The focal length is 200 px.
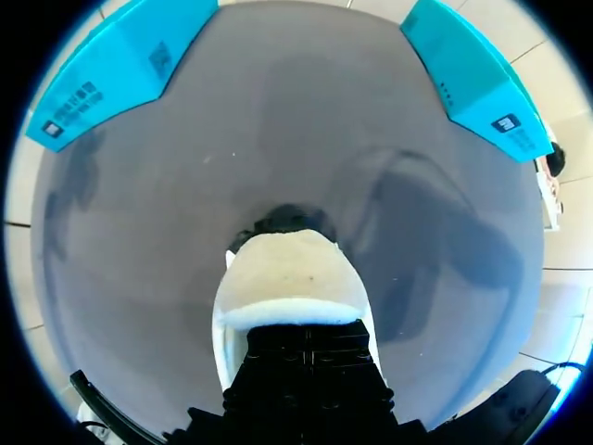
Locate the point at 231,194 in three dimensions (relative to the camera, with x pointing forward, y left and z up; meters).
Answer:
(0.159, 0.068, 0.030)

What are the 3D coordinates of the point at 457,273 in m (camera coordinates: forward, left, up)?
(0.195, -0.192, -0.059)

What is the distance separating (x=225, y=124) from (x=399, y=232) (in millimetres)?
205

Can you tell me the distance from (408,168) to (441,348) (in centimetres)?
24.6

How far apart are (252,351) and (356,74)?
0.290 m

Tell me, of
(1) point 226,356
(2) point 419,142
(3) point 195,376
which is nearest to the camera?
(1) point 226,356

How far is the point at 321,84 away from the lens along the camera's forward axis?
0.180 m

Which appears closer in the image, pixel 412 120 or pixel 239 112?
pixel 239 112

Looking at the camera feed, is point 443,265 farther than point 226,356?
Yes

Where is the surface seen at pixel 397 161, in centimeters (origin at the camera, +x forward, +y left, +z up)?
(18.7, -9.5, 7.2)

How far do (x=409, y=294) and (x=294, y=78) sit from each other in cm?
27.3

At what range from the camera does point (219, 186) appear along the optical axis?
0.157 meters

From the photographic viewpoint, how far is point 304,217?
0.550ft

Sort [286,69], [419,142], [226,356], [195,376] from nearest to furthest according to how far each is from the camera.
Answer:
[226,356]
[195,376]
[286,69]
[419,142]

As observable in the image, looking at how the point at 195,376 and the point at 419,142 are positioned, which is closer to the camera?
the point at 195,376

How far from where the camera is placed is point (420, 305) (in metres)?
0.183

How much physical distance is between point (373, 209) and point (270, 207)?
9.6 centimetres

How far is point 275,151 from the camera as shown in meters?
0.167

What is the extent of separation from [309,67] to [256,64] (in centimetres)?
6.7

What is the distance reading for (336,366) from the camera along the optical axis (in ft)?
0.197

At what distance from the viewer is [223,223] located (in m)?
0.156

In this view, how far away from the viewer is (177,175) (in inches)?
5.93

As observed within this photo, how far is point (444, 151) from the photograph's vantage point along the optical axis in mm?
203
